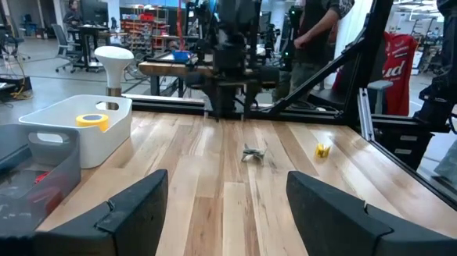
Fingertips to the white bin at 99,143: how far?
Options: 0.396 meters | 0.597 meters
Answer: 0.396 meters
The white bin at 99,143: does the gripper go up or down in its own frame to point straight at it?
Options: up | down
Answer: down
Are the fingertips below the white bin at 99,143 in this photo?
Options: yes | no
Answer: yes
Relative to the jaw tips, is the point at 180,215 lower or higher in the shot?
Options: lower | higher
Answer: lower
